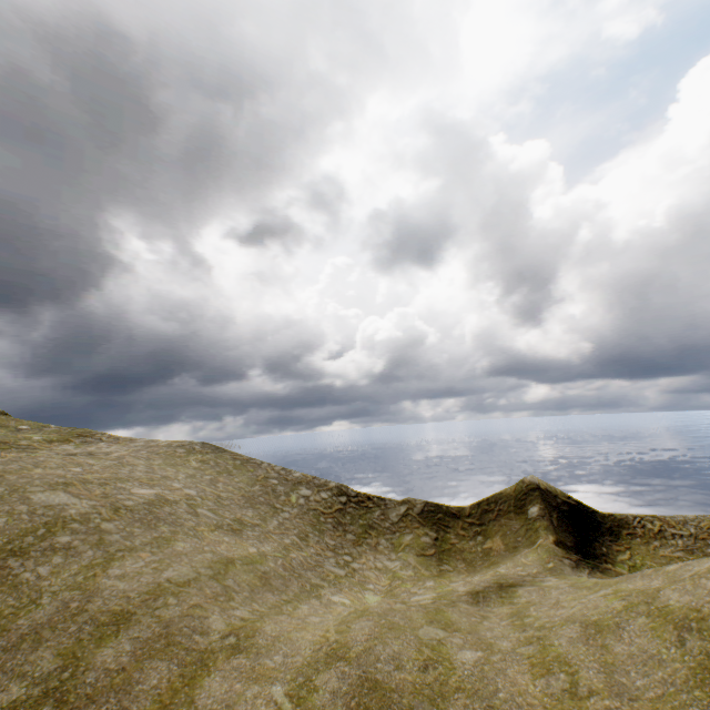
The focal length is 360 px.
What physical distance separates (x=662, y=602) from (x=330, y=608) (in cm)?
1170

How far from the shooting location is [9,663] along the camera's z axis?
9.01m

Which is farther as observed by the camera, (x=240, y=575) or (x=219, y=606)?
(x=240, y=575)

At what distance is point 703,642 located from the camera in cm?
796

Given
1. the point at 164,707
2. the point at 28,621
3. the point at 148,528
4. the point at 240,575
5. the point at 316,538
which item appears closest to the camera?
the point at 164,707

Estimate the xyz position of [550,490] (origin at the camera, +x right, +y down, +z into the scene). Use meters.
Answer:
(15.37, 10.67, 27.88)

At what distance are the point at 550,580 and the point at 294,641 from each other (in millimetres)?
12935

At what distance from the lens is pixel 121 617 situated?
10883mm

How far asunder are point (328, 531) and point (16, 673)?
19401 mm

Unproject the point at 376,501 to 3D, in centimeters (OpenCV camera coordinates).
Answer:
(188, 1279, 3089)

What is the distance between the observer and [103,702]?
329 inches

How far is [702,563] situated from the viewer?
10453 millimetres

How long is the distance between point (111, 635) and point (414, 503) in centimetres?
2395

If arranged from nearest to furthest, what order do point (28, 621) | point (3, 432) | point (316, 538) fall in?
point (28, 621) < point (316, 538) < point (3, 432)

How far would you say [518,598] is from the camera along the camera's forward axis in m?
15.3

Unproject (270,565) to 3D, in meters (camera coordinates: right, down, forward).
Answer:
(-4.24, 10.51, 17.75)

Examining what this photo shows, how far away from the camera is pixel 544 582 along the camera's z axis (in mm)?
16672

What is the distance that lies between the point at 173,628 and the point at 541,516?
2400cm

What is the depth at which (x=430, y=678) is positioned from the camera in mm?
9250

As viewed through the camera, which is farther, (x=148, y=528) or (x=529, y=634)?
(x=148, y=528)

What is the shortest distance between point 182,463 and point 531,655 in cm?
2805

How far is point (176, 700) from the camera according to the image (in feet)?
28.1

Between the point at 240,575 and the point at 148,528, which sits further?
the point at 148,528
